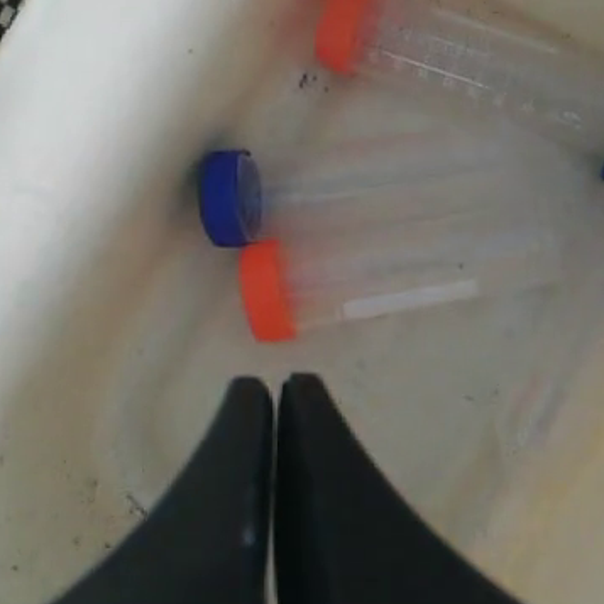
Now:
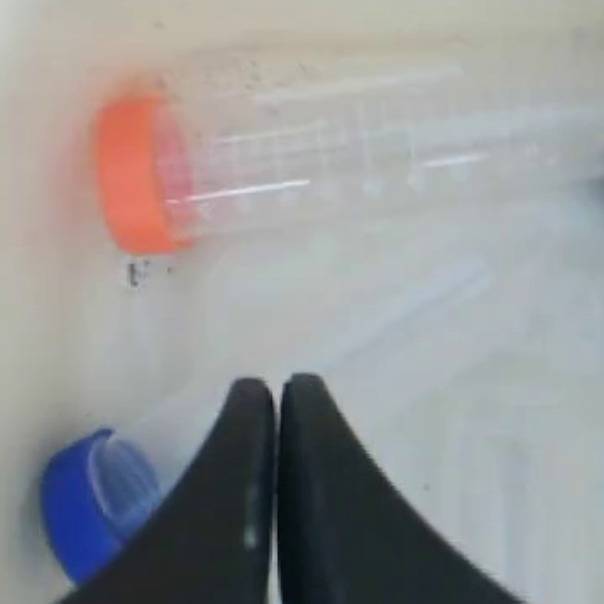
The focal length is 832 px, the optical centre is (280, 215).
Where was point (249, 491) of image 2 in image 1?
on the gripper
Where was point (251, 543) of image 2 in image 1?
on the gripper
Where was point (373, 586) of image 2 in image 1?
on the gripper
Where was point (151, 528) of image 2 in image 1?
on the gripper
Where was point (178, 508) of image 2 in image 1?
on the gripper
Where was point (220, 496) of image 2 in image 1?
on the gripper
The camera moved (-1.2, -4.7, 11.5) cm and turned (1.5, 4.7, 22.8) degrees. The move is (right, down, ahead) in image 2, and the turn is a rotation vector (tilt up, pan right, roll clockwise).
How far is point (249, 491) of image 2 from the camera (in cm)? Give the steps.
Same point in image 1: it moves with the camera, so can't triangulate
Estimated depth ~ 8.5 cm
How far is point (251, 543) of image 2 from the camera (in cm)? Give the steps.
Same point in image 1: it moves with the camera, so can't triangulate
Estimated depth ~ 7.6 cm
